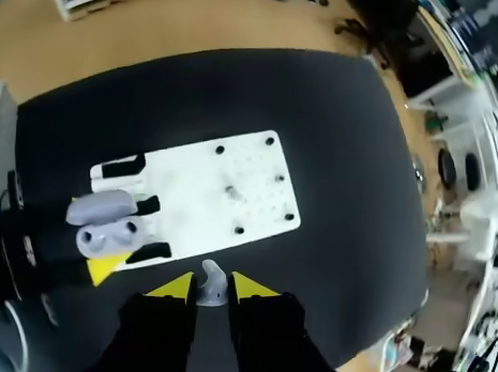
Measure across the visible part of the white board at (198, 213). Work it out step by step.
Real size: about 15.7 cm
Opposite edges: (183, 147), (207, 252)
Size in the image = sqrt((207 - 183)^2 + (252 - 147)^2) = 108 px
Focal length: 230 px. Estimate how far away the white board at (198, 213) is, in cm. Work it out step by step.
Distance from the camera = focal length * real size / size in the image = 230 * 15.7 / 108 = 33.4 cm
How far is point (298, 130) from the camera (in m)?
0.36
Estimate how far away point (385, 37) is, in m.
1.12
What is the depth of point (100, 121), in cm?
31.9
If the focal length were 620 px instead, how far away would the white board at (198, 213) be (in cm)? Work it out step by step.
Distance from the camera = focal length * real size / size in the image = 620 * 15.7 / 108 = 90.1 cm
